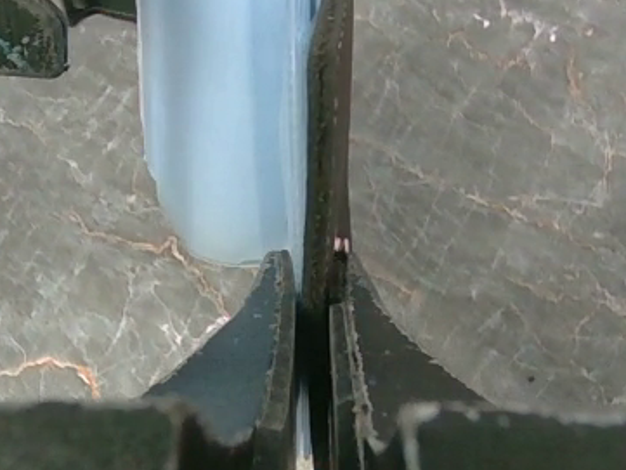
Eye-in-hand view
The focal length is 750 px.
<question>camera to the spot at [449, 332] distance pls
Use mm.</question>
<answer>288</answer>
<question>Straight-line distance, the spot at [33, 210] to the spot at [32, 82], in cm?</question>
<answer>8.3</answer>
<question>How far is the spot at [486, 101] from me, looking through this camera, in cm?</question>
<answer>32.4</answer>
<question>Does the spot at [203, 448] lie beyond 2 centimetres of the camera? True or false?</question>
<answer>True</answer>
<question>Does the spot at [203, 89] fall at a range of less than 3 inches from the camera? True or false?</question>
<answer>False</answer>
